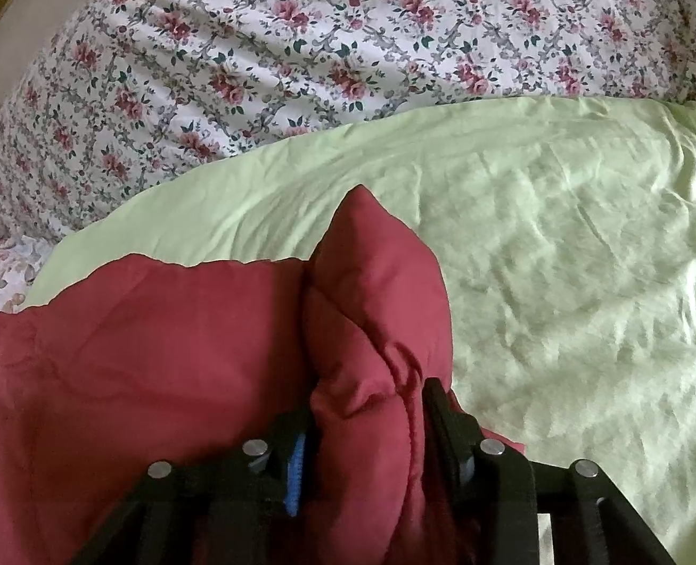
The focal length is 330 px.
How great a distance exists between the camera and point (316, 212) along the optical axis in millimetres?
292

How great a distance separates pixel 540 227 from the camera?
0.207 m

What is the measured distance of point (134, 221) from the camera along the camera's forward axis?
0.373 metres

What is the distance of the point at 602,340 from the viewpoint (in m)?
0.140

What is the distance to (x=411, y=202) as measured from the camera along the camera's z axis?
0.853 feet

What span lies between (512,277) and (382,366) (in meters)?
0.141

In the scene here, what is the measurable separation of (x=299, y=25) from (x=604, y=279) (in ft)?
1.257

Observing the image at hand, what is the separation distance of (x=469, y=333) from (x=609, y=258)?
0.116 metres

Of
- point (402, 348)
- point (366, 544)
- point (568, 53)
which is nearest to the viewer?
point (366, 544)

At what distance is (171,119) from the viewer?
34.6 cm

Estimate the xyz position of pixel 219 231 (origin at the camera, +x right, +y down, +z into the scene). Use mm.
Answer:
(-139, -56, 333)

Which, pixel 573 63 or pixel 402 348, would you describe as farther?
pixel 573 63

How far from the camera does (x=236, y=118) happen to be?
1.184 ft

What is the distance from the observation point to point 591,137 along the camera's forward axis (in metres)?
0.249

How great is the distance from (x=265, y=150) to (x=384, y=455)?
0.381 metres

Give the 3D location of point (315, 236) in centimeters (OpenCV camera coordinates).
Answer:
(-2.8, -3.9, 27.7)

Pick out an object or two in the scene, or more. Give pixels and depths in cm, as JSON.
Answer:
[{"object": "pale green wrinkled bedsheet", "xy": [602, 266], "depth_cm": 16.8}]

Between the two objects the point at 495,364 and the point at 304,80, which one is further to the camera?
the point at 304,80
